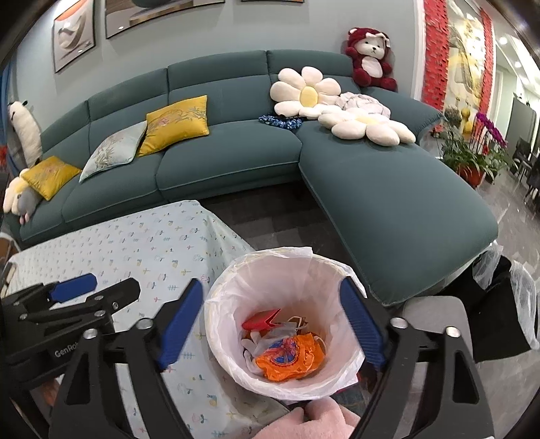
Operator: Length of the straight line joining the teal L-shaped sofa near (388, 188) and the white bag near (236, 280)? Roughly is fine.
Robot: About 54cm
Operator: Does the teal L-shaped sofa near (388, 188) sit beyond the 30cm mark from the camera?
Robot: Yes
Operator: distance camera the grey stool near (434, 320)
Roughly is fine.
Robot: About 40cm
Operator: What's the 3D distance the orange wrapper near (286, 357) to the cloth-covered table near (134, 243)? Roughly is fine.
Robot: About 43cm
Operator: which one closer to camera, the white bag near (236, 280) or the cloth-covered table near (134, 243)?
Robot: The white bag
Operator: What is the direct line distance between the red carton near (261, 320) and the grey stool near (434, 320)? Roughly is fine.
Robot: About 48cm
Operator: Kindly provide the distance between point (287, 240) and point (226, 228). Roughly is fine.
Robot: About 48cm
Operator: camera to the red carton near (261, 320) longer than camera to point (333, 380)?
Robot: Yes
